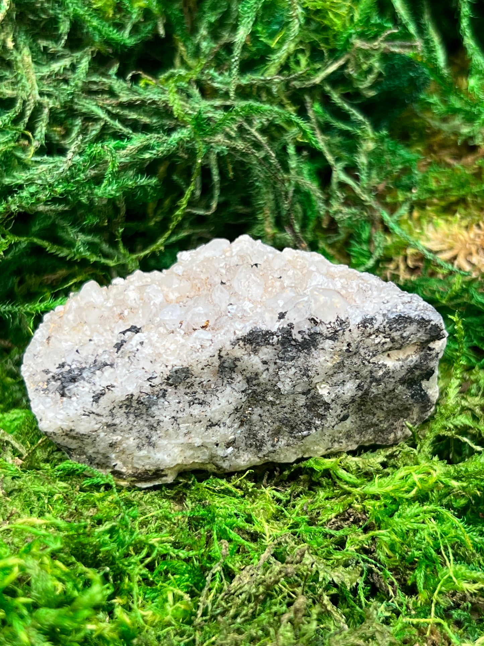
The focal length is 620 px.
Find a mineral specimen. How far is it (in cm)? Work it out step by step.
Position in the image: (231, 362)
Endpoints: (25, 381), (444, 342)
Size in the image = √((444 - 25)² + (381 - 342)²) = 421 px
Actual size ≈ 8.8 cm
Distance = focal length × actual size / size in the image = 620 × 8.8 / 421 = 13.0 cm
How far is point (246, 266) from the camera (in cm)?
13.6
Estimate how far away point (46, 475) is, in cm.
13.1
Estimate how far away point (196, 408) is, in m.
0.128
